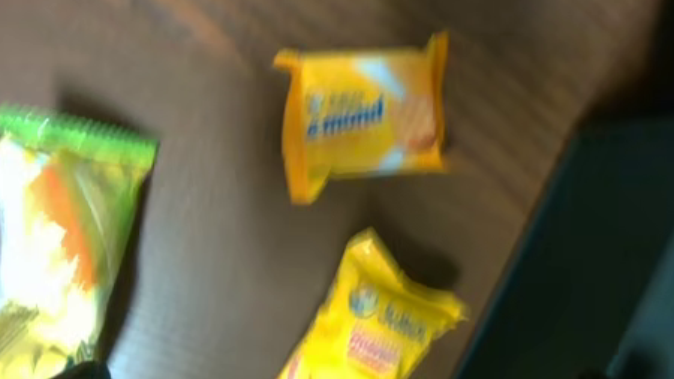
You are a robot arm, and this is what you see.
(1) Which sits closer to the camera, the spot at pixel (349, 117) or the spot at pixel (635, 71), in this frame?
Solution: spot at pixel (349, 117)
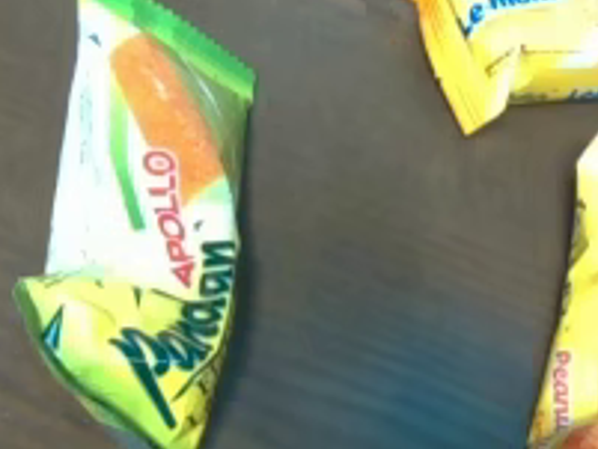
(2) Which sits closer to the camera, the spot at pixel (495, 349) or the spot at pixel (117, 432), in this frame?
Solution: spot at pixel (117, 432)
